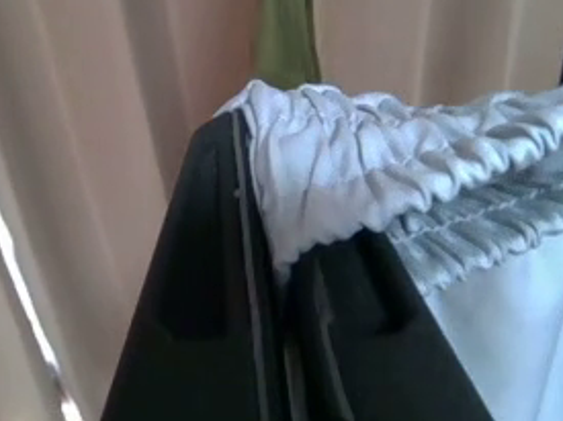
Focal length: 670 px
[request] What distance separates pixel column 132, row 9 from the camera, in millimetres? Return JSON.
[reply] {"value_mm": 703}
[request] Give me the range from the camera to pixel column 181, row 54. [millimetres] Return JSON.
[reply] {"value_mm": 770}
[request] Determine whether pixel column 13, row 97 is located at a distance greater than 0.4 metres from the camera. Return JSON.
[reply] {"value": true}
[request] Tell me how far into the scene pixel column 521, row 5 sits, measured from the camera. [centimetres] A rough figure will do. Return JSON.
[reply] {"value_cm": 99}
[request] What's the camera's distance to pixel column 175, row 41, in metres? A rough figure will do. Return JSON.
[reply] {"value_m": 0.76}
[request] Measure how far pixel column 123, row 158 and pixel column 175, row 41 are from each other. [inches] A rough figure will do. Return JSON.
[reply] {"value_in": 6}
